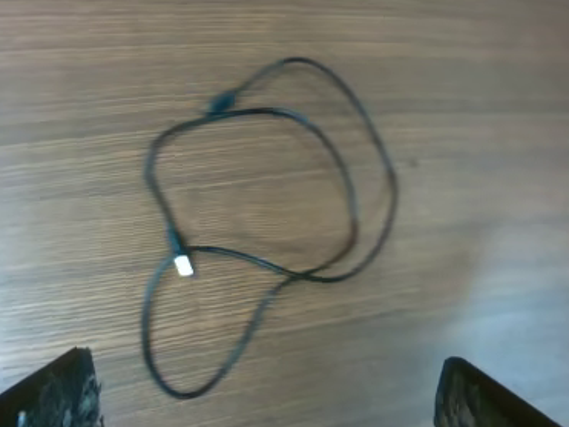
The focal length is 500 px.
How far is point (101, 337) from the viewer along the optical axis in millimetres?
302

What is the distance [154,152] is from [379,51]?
0.688 feet

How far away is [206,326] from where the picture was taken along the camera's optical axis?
0.322m

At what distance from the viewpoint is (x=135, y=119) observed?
1.119 feet

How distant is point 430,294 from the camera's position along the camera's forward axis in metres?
0.375

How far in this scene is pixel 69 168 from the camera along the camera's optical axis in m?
0.320

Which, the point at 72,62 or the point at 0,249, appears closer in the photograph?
the point at 0,249

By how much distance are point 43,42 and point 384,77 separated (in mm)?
261

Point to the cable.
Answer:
(276, 198)

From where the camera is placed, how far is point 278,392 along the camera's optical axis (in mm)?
324

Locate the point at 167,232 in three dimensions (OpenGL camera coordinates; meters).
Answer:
(-0.077, -0.013, -0.328)

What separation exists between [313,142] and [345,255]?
3.49 inches

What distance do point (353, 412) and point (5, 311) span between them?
0.750 feet

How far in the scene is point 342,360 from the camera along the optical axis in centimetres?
34.2

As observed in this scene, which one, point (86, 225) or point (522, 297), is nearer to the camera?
point (86, 225)

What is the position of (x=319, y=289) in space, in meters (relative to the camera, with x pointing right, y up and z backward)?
(0.024, -0.053, -0.350)

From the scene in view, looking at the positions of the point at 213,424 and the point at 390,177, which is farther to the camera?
the point at 390,177

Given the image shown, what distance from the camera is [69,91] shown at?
332 millimetres
